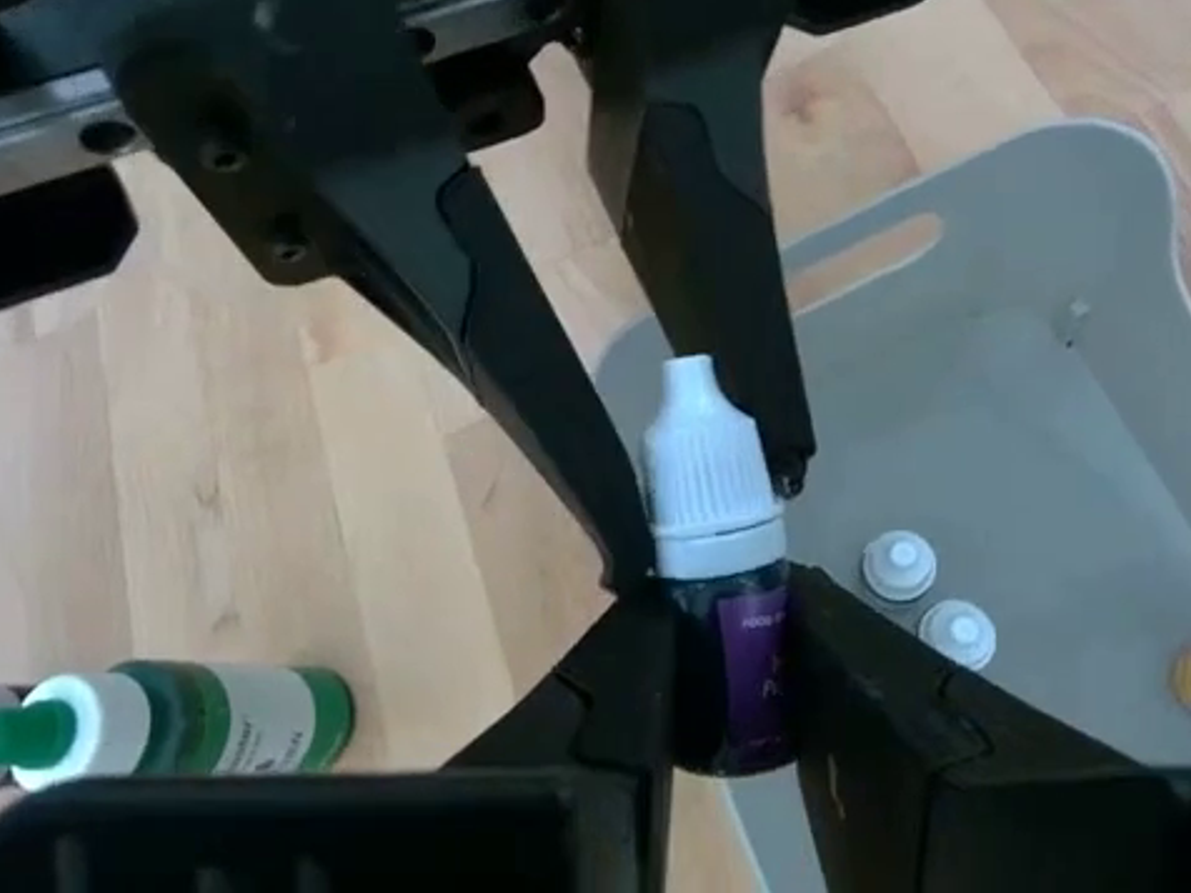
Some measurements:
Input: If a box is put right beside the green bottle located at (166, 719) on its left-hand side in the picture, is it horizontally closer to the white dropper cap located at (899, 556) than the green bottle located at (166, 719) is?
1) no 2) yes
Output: 1
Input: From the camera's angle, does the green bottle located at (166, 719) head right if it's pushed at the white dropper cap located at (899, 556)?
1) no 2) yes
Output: 2
